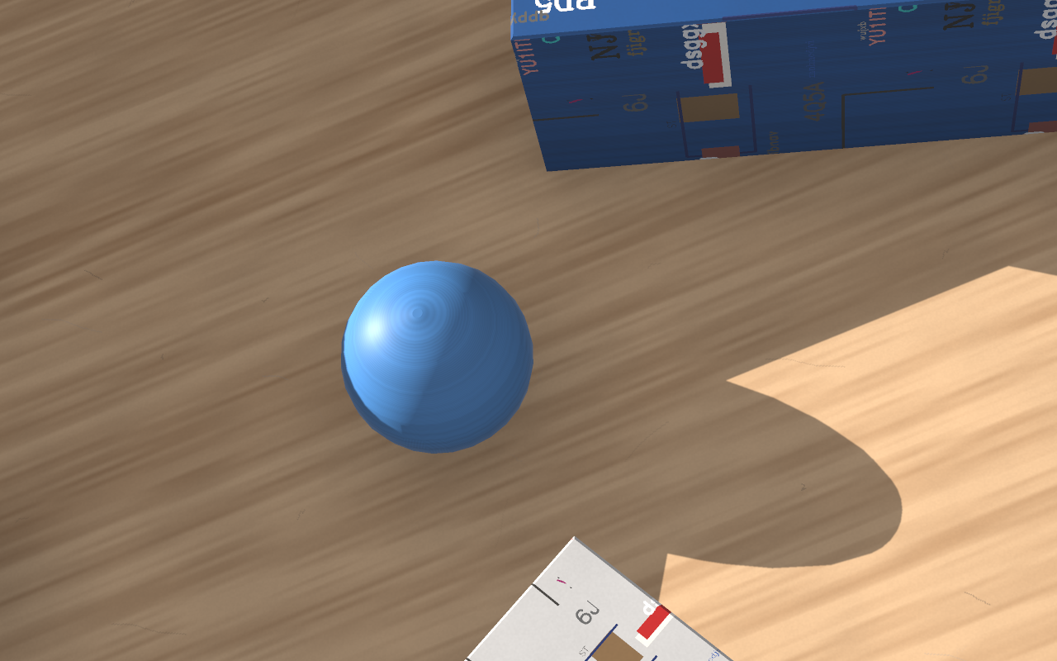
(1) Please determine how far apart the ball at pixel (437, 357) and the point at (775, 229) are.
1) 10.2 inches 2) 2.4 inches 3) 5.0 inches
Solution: 3)
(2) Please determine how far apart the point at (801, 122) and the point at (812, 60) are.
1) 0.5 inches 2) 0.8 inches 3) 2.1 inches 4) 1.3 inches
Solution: 4)
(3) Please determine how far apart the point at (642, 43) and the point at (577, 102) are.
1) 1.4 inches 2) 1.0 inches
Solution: 1)
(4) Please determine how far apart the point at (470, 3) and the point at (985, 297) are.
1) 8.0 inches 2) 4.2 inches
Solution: 1)
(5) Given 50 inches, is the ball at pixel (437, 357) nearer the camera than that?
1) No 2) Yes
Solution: 2)
